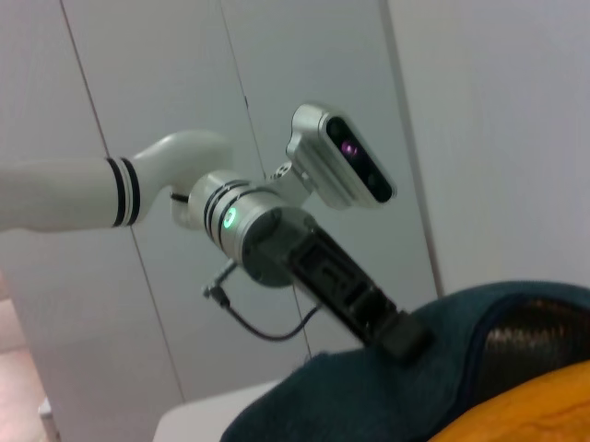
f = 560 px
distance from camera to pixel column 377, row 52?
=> 118.4 cm.
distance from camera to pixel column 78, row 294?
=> 144.2 cm.
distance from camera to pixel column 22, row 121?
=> 125.3 cm.
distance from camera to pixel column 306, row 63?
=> 119.8 cm.
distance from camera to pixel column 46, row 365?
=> 151.2 cm.
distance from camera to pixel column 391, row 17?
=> 109.4 cm.
